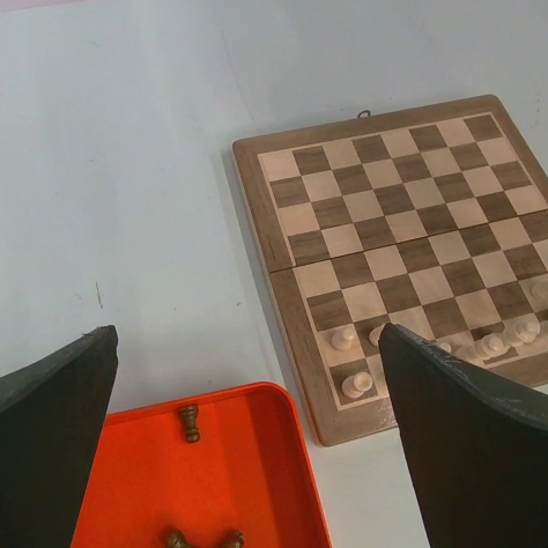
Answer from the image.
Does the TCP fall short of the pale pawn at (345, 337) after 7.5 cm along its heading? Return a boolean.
True
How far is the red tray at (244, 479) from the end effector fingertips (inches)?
Approx. 9.2 in.
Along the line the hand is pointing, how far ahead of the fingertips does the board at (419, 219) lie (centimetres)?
Approx. 21.6 cm.
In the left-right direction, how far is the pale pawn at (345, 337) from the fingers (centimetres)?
Right by 7.3 cm.
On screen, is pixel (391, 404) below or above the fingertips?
Below.
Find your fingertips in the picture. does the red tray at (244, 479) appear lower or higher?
Lower.
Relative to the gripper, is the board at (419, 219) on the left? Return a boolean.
False
